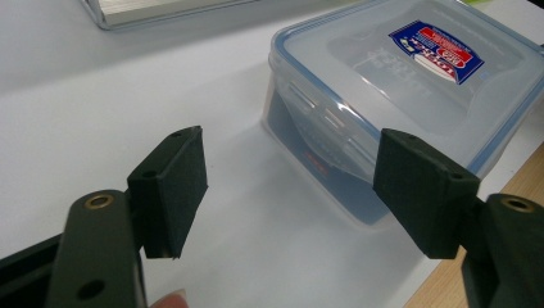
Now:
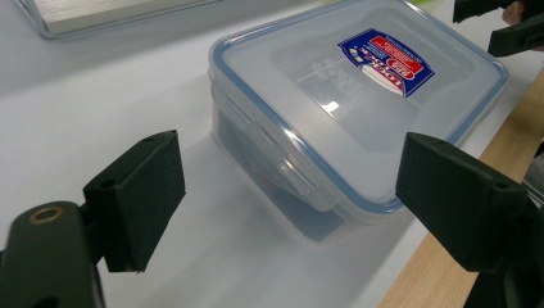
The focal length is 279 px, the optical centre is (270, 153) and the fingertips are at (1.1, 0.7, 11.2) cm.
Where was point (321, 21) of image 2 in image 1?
[372, 13]
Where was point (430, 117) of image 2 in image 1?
[484, 103]
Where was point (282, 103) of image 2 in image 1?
[343, 87]
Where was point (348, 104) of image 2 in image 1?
[404, 89]
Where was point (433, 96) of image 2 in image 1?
[484, 84]
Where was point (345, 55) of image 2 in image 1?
[397, 45]
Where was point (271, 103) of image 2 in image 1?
[332, 87]
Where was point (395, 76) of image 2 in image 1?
[447, 64]
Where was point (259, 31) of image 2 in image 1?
[314, 23]
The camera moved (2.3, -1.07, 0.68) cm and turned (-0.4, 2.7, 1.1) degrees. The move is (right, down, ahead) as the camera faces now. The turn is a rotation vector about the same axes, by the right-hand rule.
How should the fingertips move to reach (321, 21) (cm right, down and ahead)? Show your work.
Same point in image 1: (372, 13)
Lens distortion: small
Corrected for the turn = (372, 13) rotated by (0.4, -2.7, -1.1) degrees = (355, 11)
Shift in x = 355 - 321 = 34 px
Pixels from centre = 355 - 270 = 85 px
Depth = (focal length * move right - pixels from centre * move ahead) / shift = (279 * 2.3 - 85 * 0.68) / 34 = (641.7 - 57.8) / 34 = 583.9 / 34 = 17.2 cm
Right of the camera = (x - centre x) * depth / focal length = (321 - 270) * 17.2 / 279 = 3.1 cm
Down from the camera = (y - centre y) * depth / focal length = (21 - 153) * 17.2 / 279 = -8.1 cm
Offset = (right, down, depth) - fingertips = (3.1, -8.1, 17.2) - (1.1, 0.7, 11.2) = (2.0, -8.8, 6.0) cm
Would closing now pinch that exact spot? no
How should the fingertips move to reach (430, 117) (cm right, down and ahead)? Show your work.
Same point in image 1: (484, 103)
Lens distortion: small
Corrected for the turn = (484, 103) rotated by (0.4, -2.7, -1.1) degrees = (463, 99)
Shift in x = 463 - 430 = 33 px
Pixels from centre = 463 - 270 = 193 px
Depth = (focal length * move right - pixels from centre * move ahead) / shift = (279 * 2.3 - 193 * 0.68) / 33 = (641.7 - 131.24) / 33 = 510.46 / 33 = 15.5 cm
Right of the camera = (x - centre x) * depth / focal length = (430 - 270) * 15.5 / 279 = 8.9 cm
Down from the camera = (y - centre y) * depth / focal length = (117 - 153) * 15.5 / 279 = -2.0 cm
Offset = (right, down, depth) - fingertips = (8.9, -2.0, 15.5) - (1.1, 0.7, 11.2) = (7.8, -2.7, 4.3) cm
Would closing now pinch that exact spot? no
